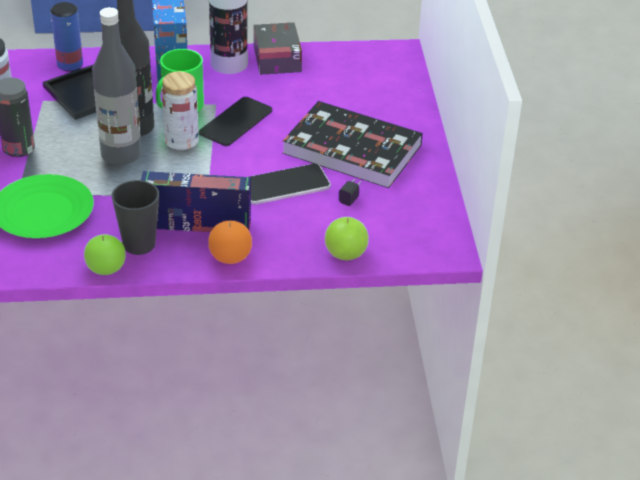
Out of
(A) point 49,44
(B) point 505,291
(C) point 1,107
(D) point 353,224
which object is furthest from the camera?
(A) point 49,44

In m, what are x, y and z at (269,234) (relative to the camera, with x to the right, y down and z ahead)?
(-0.088, -0.010, 2.324)

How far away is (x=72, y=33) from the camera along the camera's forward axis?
2.634 metres

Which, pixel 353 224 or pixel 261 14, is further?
pixel 261 14

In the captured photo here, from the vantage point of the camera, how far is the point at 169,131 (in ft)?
8.109

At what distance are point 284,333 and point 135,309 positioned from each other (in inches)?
13.71

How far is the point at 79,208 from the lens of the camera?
7.698ft

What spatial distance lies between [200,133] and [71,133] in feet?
0.804

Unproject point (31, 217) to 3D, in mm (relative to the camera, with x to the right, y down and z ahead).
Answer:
(-505, -39, 2333)

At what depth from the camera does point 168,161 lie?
8.113 ft

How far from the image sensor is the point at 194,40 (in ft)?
12.827

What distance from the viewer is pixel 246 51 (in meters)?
2.696

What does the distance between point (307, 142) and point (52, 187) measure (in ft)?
1.555

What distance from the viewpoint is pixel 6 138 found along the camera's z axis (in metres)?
2.438

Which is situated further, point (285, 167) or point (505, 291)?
point (505, 291)

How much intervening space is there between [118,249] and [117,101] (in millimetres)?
311

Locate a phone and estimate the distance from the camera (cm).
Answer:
(235, 121), 256.1 cm

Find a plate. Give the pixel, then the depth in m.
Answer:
(44, 205), 2.359 m

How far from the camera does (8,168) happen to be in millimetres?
2445
